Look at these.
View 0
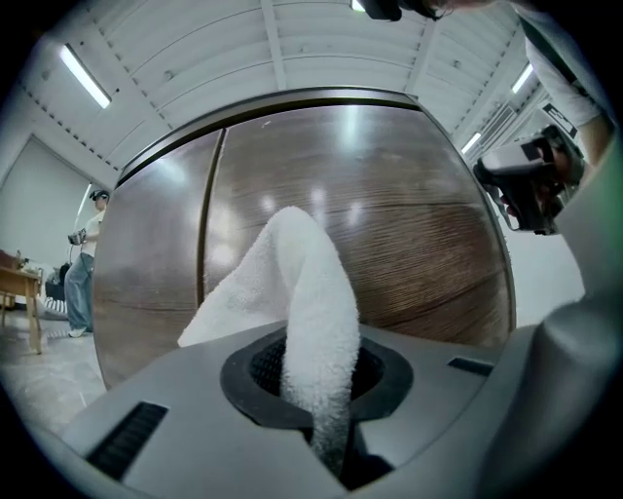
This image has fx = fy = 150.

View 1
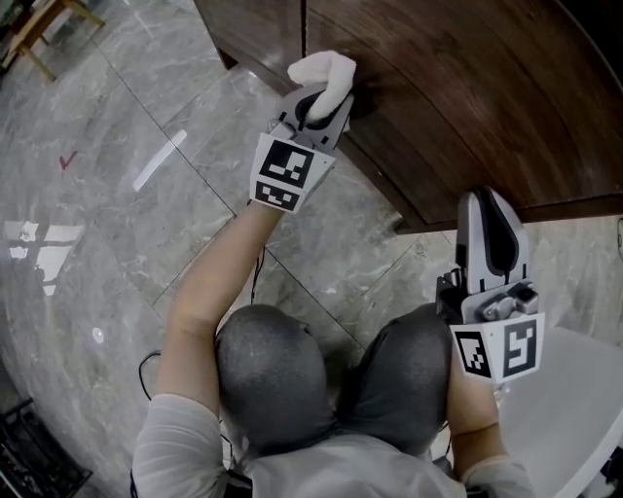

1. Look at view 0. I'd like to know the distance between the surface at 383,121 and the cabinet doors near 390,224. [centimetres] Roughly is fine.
20
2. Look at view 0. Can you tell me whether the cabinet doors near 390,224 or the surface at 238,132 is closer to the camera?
cabinet doors near 390,224
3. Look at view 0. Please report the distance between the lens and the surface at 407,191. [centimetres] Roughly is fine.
16
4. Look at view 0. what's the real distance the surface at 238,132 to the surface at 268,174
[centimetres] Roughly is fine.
13
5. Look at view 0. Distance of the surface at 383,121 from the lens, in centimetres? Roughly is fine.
19
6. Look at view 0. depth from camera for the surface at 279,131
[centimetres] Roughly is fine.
19
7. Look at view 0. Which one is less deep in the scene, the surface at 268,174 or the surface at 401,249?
surface at 401,249
